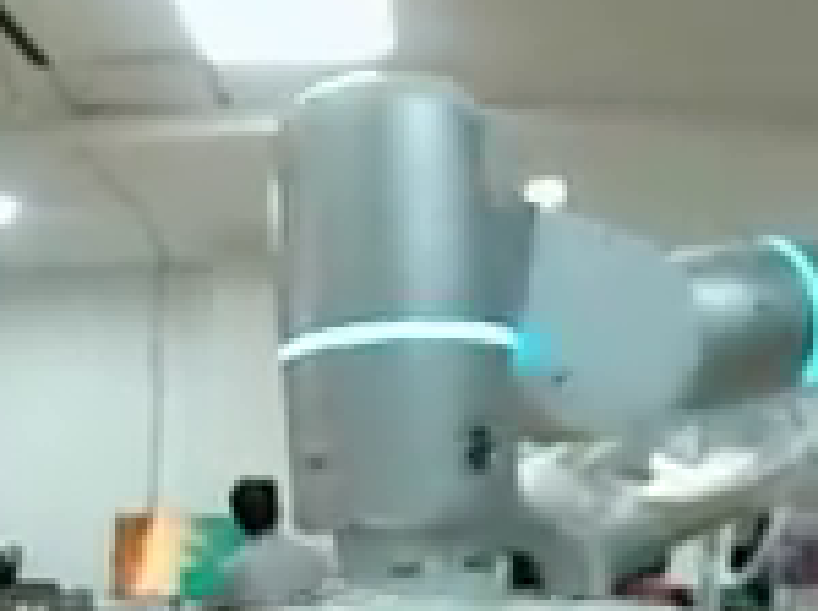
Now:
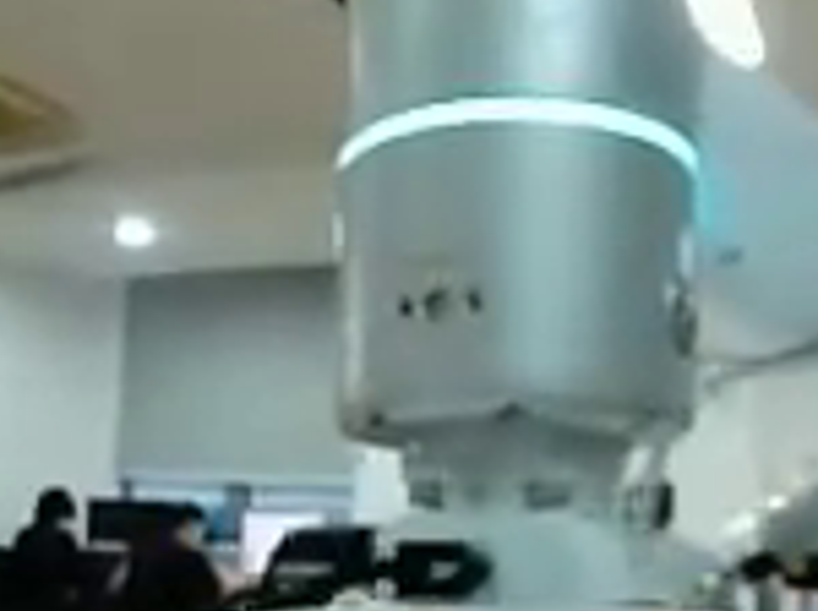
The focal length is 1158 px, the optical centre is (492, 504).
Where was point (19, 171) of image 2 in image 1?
out of view
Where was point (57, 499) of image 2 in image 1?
out of view
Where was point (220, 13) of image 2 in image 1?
out of view
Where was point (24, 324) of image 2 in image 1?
out of view
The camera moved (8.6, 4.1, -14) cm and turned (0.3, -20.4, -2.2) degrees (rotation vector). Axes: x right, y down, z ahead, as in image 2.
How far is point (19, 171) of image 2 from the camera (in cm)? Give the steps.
Match in image 1: out of view, so can't triangulate
Depth by eye: about 472.0 cm
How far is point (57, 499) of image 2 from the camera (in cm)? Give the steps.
Match in image 1: out of view, so can't triangulate
Depth by eye: about 550.8 cm
